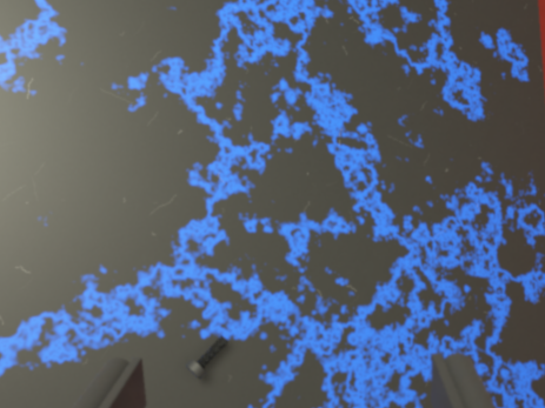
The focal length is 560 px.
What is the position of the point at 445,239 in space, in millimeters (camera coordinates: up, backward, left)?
(-21, -327, -102)

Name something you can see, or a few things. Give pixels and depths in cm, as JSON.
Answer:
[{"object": "bolt", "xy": [205, 359], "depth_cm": 26.6}]

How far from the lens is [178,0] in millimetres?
304

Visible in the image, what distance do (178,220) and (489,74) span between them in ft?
0.740

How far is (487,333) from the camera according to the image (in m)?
0.324

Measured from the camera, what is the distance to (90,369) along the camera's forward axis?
0.843 ft

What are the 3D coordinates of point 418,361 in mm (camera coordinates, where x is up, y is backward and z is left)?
(-87, -307, -81)

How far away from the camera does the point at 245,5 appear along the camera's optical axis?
0.316 metres

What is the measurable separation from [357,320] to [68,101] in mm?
183

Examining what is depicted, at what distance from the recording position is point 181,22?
30.2cm

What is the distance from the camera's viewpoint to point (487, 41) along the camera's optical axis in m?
0.367

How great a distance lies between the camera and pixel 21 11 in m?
0.278

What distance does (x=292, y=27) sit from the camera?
0.322 m
